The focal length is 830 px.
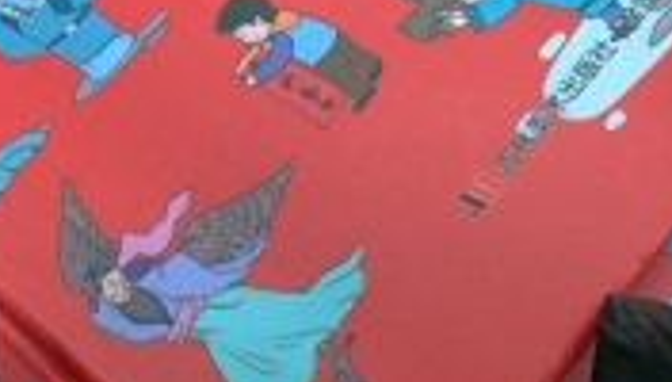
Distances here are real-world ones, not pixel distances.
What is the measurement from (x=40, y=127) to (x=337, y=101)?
0.119 feet

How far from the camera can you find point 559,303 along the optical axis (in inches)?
3.60

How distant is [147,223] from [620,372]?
0.052m

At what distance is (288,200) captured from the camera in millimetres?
95

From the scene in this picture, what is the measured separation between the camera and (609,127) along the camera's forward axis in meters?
0.100

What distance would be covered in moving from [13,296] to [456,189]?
5.1cm

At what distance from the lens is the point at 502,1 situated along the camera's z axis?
10.6cm

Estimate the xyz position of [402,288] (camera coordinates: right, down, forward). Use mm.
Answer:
(7, 11, 91)

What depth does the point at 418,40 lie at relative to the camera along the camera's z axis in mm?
104

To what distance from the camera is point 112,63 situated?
0.338 ft

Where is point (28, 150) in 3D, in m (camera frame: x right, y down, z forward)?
(-0.037, -0.005, 0.097)

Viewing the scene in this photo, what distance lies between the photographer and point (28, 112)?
0.100 metres

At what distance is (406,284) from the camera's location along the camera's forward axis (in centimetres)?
9.1

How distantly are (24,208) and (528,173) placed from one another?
58 mm

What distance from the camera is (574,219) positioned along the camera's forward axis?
0.095 m

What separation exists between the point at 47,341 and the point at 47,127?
0.027m

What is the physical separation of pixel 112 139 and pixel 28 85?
0.014 metres

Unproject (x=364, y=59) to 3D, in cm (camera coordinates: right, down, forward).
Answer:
(0.3, -1.5, 10.3)
